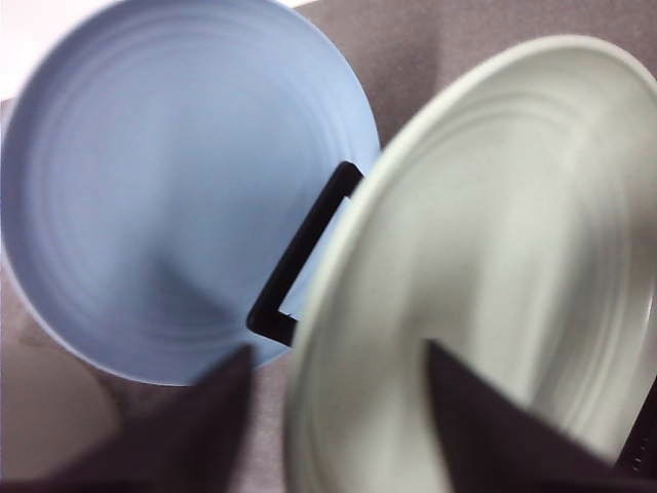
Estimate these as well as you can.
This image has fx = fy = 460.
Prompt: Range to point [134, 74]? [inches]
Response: approximately 8.5 in

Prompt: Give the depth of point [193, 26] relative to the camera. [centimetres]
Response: approximately 21.8 cm

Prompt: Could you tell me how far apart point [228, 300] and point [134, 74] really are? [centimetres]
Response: approximately 12.8 cm

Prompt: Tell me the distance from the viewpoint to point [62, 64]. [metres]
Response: approximately 0.189 m

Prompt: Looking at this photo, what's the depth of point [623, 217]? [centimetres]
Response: approximately 18.9 cm

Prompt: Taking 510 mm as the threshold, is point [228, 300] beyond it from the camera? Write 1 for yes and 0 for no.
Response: 0

